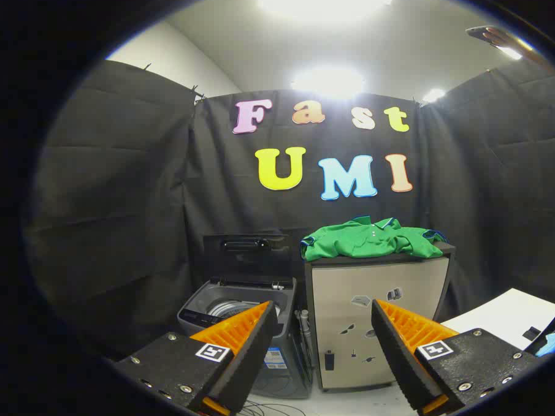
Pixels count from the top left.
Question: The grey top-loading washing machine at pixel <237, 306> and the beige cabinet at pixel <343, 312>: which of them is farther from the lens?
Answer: The grey top-loading washing machine

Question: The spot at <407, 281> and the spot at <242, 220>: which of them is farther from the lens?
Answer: The spot at <242, 220>

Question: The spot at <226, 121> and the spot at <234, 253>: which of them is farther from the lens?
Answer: The spot at <226, 121>

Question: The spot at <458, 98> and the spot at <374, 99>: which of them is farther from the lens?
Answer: The spot at <374, 99>

